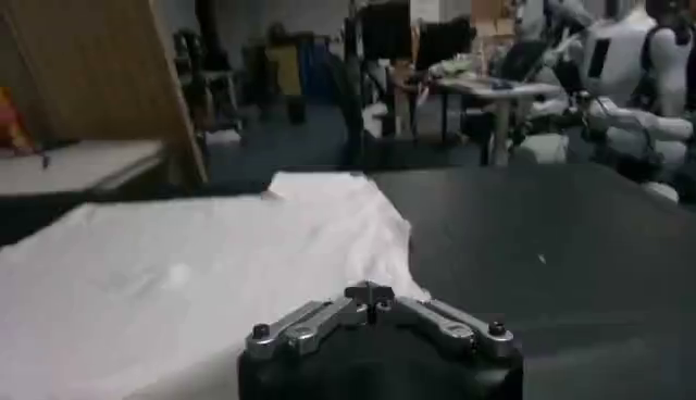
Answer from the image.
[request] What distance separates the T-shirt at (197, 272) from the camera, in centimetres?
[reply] approx. 44.7 cm
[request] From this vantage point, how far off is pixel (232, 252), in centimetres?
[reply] approx. 48.8 cm
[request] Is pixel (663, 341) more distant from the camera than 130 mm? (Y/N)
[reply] Y
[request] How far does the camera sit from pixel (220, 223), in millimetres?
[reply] approx. 576 mm
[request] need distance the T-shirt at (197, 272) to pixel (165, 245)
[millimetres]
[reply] approx. 115 mm
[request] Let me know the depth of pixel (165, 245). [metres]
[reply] approx. 0.525 m
